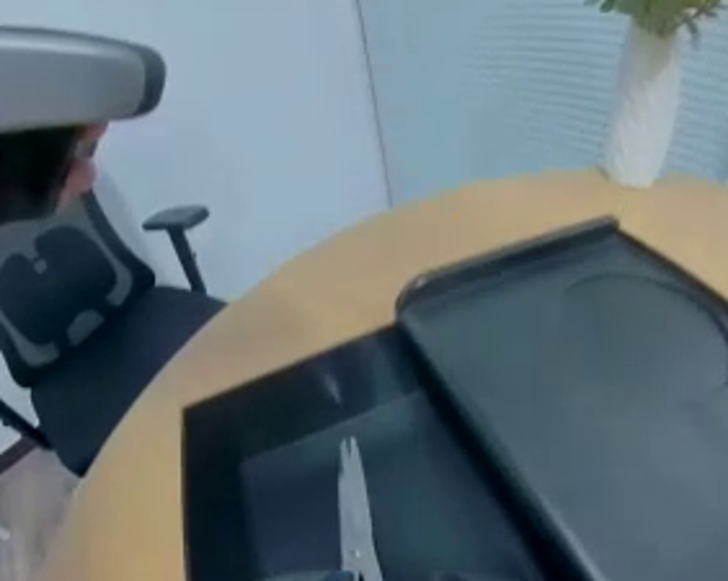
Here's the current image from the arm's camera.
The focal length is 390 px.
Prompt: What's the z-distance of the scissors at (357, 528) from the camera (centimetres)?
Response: The scissors at (357, 528) sit about 15 cm away.

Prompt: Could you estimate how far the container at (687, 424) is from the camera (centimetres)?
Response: I'd estimate 11 cm.

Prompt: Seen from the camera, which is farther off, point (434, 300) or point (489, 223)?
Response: Point (489, 223) sits farther back.

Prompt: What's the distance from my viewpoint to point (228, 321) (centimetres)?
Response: Close to 31 cm.

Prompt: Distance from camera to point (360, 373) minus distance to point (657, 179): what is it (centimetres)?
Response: I'd say -25 cm.

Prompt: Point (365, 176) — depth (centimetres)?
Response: I'd say 153 cm.

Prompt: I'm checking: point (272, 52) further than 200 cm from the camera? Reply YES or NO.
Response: NO

